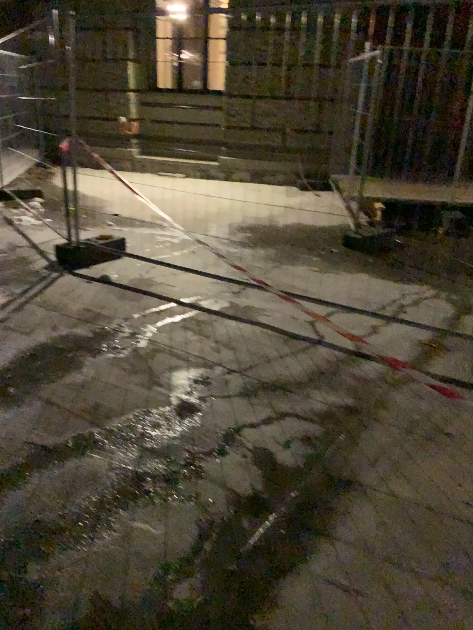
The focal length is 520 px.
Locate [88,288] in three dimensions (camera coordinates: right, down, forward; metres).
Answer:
(-1.13, -0.16, 4.04)

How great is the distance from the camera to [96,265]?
4523 mm

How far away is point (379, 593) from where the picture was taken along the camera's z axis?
1.60 meters

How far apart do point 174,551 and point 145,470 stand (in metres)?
0.43

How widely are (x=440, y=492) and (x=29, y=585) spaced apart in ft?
4.96

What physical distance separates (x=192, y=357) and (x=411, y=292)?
223 cm

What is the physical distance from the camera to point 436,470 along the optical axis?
7.19ft

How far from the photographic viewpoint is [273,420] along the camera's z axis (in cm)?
248

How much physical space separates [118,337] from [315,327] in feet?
4.29

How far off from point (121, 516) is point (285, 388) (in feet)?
3.89

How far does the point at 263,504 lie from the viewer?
1.95 meters

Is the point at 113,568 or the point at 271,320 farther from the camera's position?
the point at 271,320

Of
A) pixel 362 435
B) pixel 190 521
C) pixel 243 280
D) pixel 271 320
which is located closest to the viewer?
pixel 190 521

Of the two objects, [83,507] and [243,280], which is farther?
[243,280]

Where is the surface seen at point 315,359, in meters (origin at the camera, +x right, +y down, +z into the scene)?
(0.47, 0.30, 3.12)

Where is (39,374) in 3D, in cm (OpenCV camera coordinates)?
(-103, 35, 275)

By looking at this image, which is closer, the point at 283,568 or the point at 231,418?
the point at 283,568

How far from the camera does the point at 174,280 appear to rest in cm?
424

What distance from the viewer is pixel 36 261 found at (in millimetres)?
4621

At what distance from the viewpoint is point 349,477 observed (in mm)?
2113

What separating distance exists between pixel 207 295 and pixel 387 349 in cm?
140

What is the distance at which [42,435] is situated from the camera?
2250 millimetres

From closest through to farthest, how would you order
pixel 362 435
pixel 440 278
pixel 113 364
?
1. pixel 362 435
2. pixel 113 364
3. pixel 440 278
